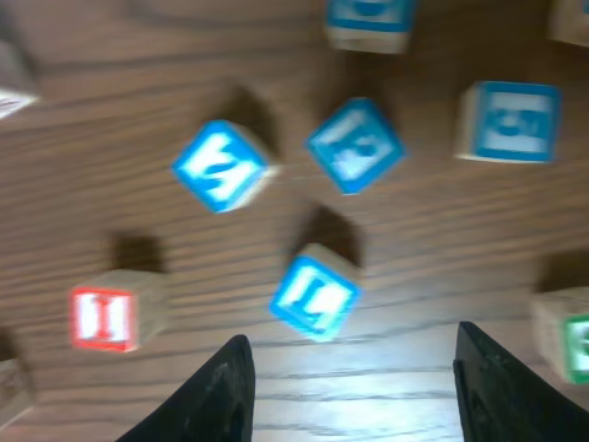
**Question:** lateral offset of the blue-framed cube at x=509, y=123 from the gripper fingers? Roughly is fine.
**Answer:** right: 66 mm

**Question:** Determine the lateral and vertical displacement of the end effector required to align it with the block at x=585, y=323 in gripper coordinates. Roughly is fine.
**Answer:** right: 101 mm, then down: 37 mm

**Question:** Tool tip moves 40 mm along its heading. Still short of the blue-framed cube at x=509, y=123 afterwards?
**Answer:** yes

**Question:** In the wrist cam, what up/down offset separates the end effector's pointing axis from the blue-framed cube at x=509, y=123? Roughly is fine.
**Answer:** up: 40 mm

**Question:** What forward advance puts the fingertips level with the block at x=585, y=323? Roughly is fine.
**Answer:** approximately 61 mm

